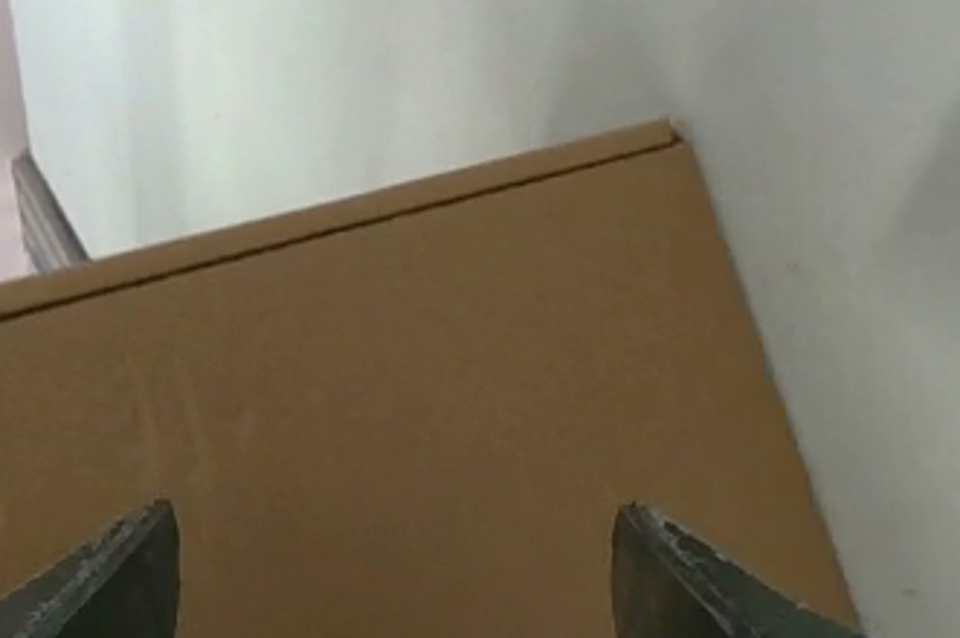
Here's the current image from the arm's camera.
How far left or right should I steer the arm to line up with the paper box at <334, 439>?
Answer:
1.0 cm to the left
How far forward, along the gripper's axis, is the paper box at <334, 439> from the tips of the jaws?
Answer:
2.9 cm
